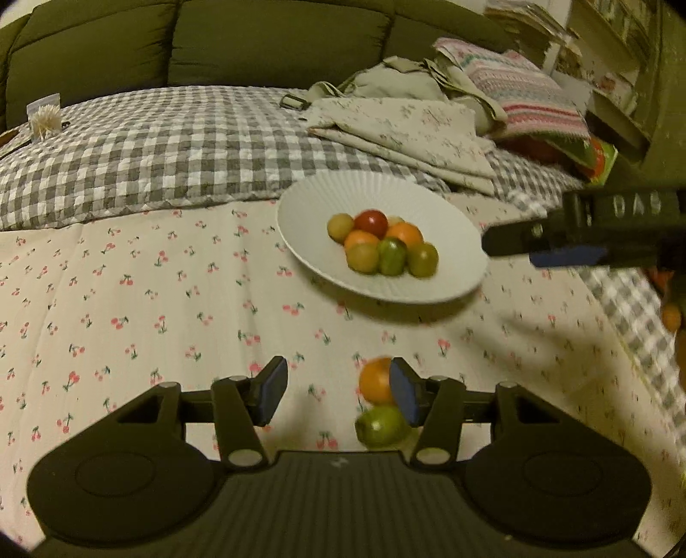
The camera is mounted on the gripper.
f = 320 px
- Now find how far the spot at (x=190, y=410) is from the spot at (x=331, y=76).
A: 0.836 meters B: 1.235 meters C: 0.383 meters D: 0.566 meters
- A: 0.836 meters
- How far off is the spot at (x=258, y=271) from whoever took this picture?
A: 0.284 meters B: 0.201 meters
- A: 0.284 meters
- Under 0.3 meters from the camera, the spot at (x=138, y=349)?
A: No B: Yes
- B: Yes
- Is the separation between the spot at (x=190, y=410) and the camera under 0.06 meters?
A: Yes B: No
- B: No
